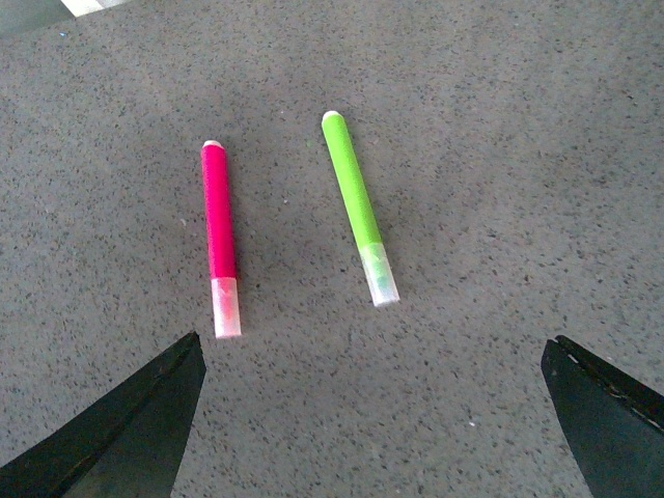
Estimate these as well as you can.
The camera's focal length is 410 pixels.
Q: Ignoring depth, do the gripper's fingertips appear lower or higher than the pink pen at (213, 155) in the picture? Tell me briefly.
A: In the picture, the gripper's fingertips appear lower than the pink pen at (213, 155).
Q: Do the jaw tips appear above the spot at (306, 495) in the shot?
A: Yes.
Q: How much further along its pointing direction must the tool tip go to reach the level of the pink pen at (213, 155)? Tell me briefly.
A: About 197 millimetres along the axis.
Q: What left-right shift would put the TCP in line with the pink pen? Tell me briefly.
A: Maybe 89 millimetres left.
